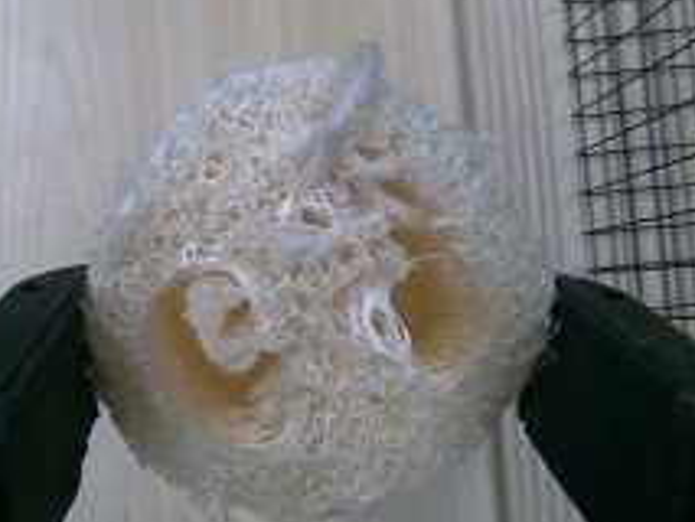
Q1. Please compare the spot at pixel (474,76) and the spot at pixel (478,396) and say which is nearer to the camera.
A1. The spot at pixel (478,396) is in front.

Q2. Could you estimate how far the spot at pixel (588,425) is from the camera?
A2. It's roughly 8.5 centimetres from the lens.

Q3. Tell me how far into the scene the spot at pixel (278,412) sits, measured from the camera.
A3. It's about 7.8 centimetres away.

Q4. How far away does the spot at pixel (399,438) sit from the point where this was shot?
A4. Its depth is about 7.9 centimetres.

Q5. From where this photo was taken, how far away is the spot at pixel (357,184)?
A5. That's 7.5 centimetres.

Q6. How much distance separates the camera from the spot at pixel (40,383)?
A6. The spot at pixel (40,383) sits about 6.9 centimetres away.

